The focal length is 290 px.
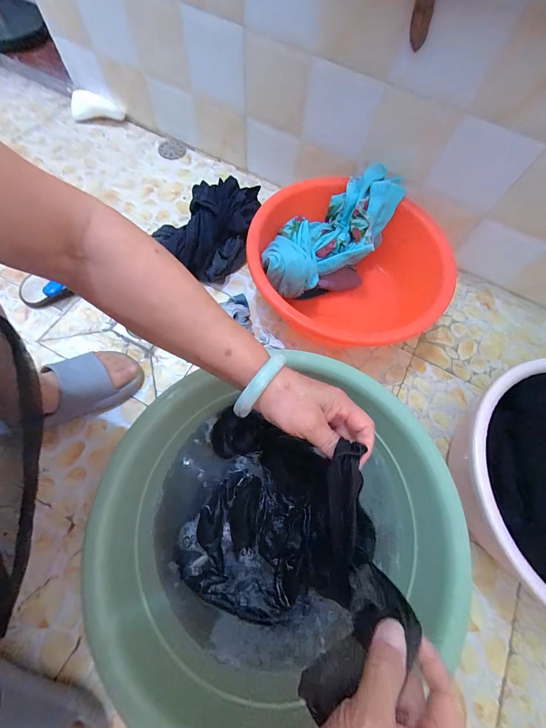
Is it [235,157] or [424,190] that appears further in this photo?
[235,157]

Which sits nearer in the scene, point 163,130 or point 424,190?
point 424,190

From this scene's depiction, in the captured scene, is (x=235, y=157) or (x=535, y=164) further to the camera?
(x=235, y=157)

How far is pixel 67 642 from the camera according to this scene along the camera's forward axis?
420 millimetres

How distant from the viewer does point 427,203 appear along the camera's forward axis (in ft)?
2.093

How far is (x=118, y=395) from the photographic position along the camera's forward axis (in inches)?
21.23

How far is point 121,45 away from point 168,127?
15.2cm

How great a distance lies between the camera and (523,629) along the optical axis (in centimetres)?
45.6

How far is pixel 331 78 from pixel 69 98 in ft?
2.220

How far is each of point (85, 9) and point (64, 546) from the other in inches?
38.68

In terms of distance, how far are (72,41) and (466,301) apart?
3.408ft

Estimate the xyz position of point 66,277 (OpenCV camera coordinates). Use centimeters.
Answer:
(-17.1, -7.2, 24.2)

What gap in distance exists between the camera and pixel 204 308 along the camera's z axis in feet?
0.853

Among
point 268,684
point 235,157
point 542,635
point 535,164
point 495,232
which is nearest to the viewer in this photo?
point 268,684

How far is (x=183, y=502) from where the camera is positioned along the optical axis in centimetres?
44.0

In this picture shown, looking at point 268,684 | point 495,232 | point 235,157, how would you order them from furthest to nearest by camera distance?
point 235,157
point 495,232
point 268,684

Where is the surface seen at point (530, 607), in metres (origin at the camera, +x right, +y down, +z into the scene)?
(0.412, 0.390, 0.467)

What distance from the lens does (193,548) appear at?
0.412 m

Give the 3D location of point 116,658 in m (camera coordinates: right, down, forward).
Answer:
(-0.166, 0.311, 0.308)

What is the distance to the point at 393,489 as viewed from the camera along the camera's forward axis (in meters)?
0.454

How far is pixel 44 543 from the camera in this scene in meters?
0.461

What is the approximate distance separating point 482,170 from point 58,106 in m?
1.047

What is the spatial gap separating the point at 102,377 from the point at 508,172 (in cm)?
91.7
